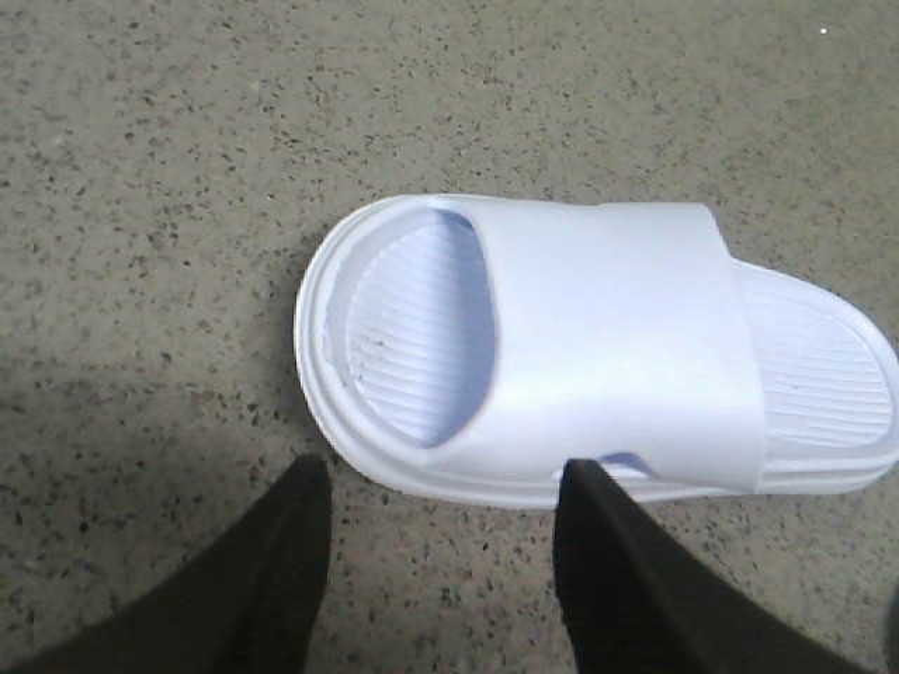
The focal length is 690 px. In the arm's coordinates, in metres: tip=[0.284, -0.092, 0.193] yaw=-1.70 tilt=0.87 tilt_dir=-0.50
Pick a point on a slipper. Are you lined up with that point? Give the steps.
Slipper: pixel (485, 340)
Going straight down, the gripper lands at: (316, 548)
Error right in the image ≈ 0.032 m
Error up in the image ≈ 0.054 m
Image right, in the arm's axes = (cos(yaw), sin(yaw)) = (cos(-1.70), sin(-1.70)) = (-0.129, -0.992)
Image up, in the arm's axes = (-sin(yaw), cos(yaw)) = (0.992, -0.129)
Move = error right × image right + error up × image up = 0.032 × (-0.129, -0.992) + 0.054 × (0.992, -0.129) = (0.049, -0.039) m
New position = tip + move = (0.284, -0.092) + (0.049, -0.039) = (0.333, -0.131) m
Distance to move = √(0.049² + (-0.039)²) = 0.063 m
Lined up (within 0.02 m)? 0.063 ≥ 0.02, so no
